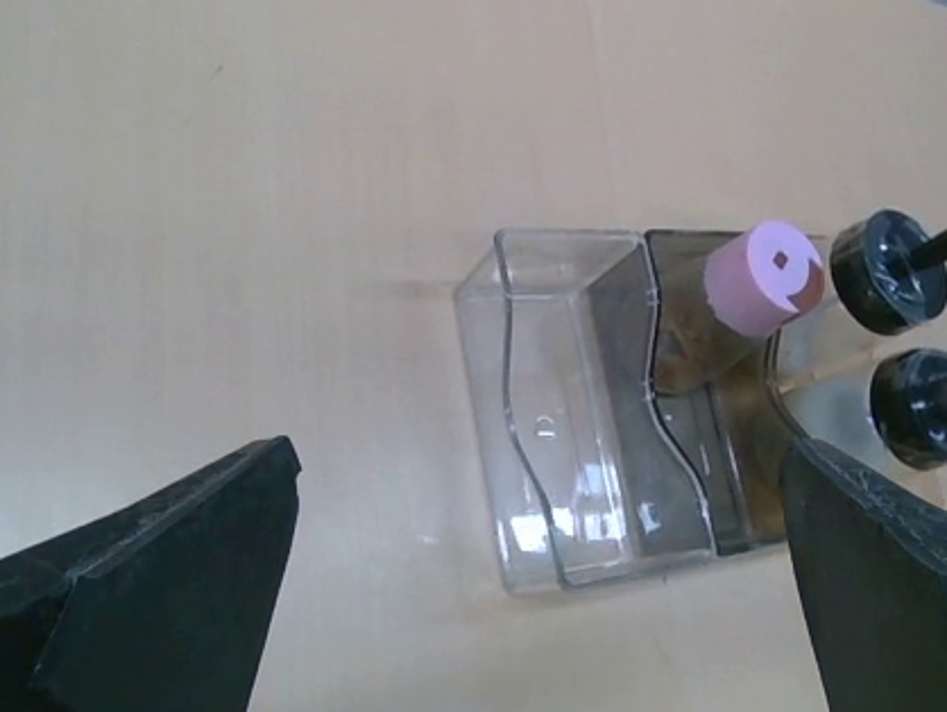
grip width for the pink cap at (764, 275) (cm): 5.6
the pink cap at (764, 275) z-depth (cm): 40.2
